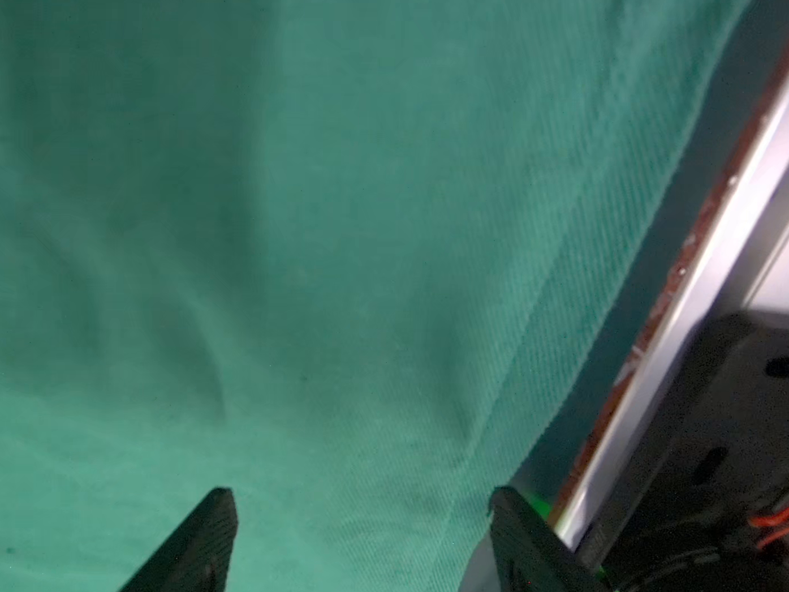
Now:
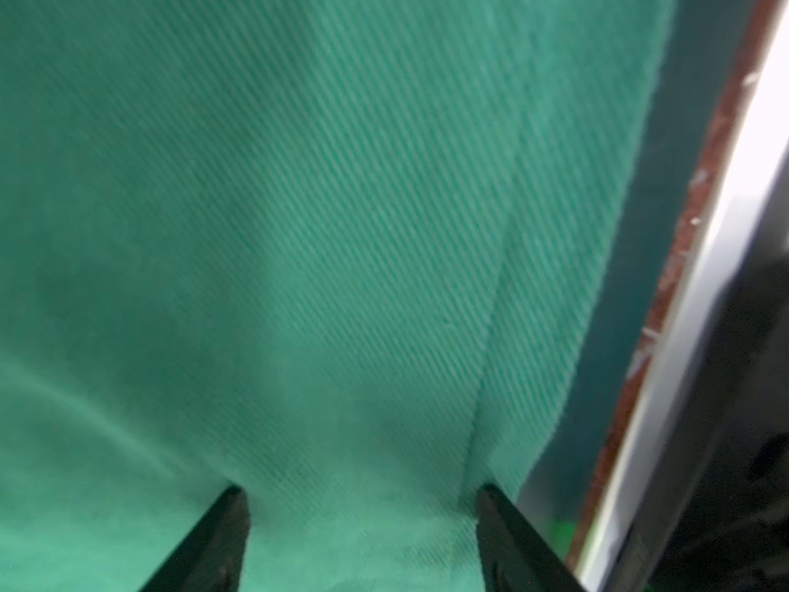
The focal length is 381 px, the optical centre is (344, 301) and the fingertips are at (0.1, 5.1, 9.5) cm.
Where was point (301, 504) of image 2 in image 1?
[345, 440]
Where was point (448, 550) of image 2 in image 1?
[450, 503]
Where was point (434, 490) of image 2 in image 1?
[453, 444]
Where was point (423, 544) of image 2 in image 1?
[431, 493]
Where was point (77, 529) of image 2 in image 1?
[150, 427]
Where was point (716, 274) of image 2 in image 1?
[690, 315]
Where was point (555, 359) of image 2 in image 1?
[573, 347]
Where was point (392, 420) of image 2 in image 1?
[436, 378]
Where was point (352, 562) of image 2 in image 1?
[369, 502]
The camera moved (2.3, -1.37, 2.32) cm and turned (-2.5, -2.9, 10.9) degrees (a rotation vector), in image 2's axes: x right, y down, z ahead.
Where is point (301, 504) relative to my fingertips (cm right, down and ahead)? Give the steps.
Same point in image 1: (345, 440)
Lens distortion: small
With the camera's turn undone = (345, 440) rotated by (2.5, 2.9, -10.9) degrees = (388, 417)
Shift in x = 388 − 301 = 87 px
Pixels from centre = 388 − 344 = 44 px
Depth = (focal length × move right − pixels from centre × move ahead) ÷ shift = (381 × 2.3 − 44 × 2.32) ÷ 87 = (876.3 − 102.08) ÷ 87 = 774.22 ÷ 87 = 8.9 cm
Right of the camera ≈ -1.0 cm
Down from the camera ≈ 4.4 cm
Offset = (right, down, depth) − fingertips = (-1.0, 4.4, 8.9) − (0.1, 5.1, 9.5) = (-1.1, -0.7, -0.6) cm
Would the fingertips close on that exact spot? yes
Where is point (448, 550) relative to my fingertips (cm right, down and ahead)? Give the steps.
Same point in image 1: (450, 503)
Lens distortion: small
With the camera's turn undone = (450, 503) rotated by (2.5, 2.9, -10.9) degrees = (503, 460)
Shift in y = 460 − 550 = -90 px
Pixels from centre = 460 − 301 = 159 px
Depth = (focal length × move down − pixels from centre × move ahead) ÷ shift = (381 × (-1.37) − 159 × 2.32) ÷ (-90) = (-521.97 − 368.88) ÷ (-90) = -890.85 ÷ (-90) = 9.9 cm
Right of the camera ≈ 2.7 cm
Down from the camera ≈ 6.1 cm
Offset = (right, down, depth) − fingertips = (2.7, 6.1, 9.9) − (0.1, 5.1, 9.5) = (2.6, 1.0, 0.4) cm
Would the fingertips close on that exact spot? maybe
